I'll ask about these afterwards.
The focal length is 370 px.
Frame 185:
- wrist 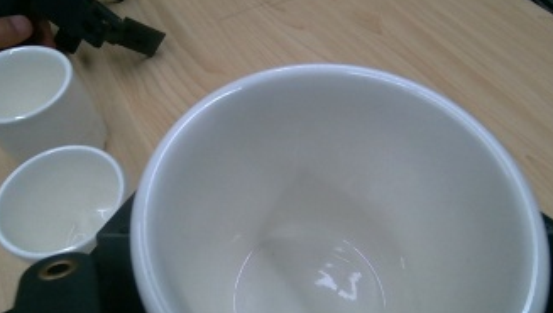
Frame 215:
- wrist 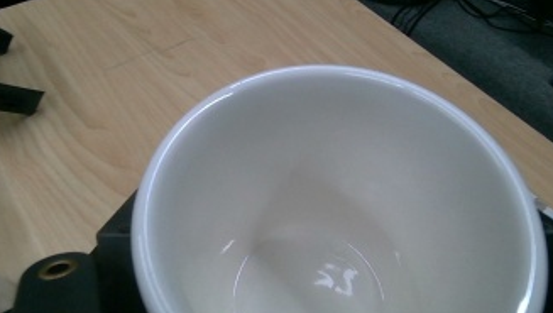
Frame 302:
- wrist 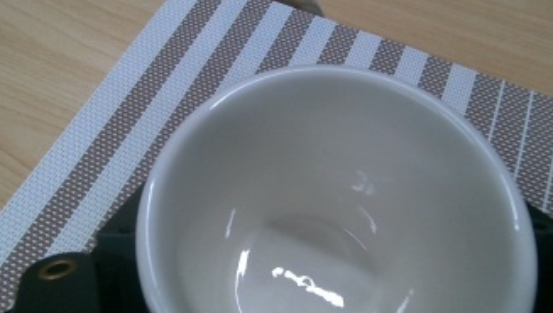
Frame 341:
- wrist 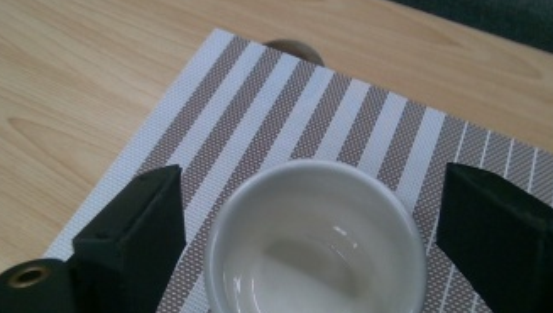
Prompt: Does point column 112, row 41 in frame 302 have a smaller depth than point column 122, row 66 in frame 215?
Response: yep

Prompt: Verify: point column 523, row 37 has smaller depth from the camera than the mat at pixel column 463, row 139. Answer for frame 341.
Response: nope

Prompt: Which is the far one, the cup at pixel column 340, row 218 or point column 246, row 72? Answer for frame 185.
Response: point column 246, row 72

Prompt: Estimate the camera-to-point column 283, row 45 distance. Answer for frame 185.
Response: around 34.7 cm

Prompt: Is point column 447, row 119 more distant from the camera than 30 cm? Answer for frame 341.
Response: nope

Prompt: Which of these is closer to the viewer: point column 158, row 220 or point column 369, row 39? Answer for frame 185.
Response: point column 158, row 220

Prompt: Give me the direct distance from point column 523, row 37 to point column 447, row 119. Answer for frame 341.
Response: around 114.3 cm

